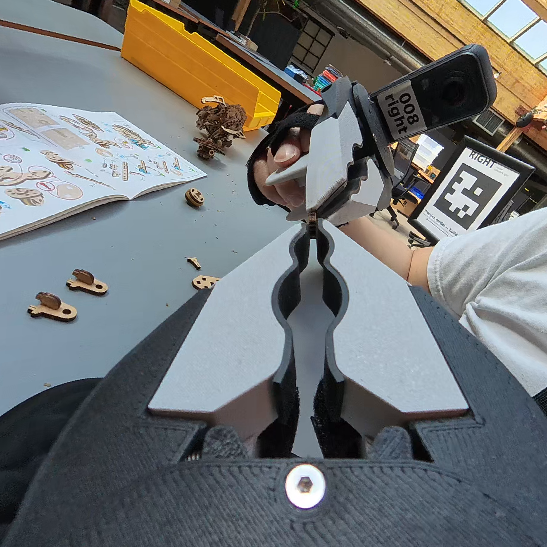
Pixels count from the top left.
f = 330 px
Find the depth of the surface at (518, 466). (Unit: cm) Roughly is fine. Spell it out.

five centimetres

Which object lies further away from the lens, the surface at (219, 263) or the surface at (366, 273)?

the surface at (219, 263)

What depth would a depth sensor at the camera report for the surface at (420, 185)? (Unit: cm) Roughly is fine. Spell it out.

four hundred fifty-five centimetres

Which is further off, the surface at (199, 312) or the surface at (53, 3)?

the surface at (53, 3)

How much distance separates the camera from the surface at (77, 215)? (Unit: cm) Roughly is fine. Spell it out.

twenty-seven centimetres

